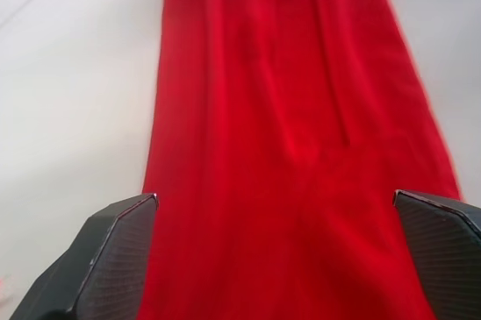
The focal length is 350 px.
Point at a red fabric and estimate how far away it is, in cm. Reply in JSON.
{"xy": [293, 122], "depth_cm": 18.8}
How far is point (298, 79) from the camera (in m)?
0.206
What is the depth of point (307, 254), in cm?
14.6
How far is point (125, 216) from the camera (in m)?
0.076
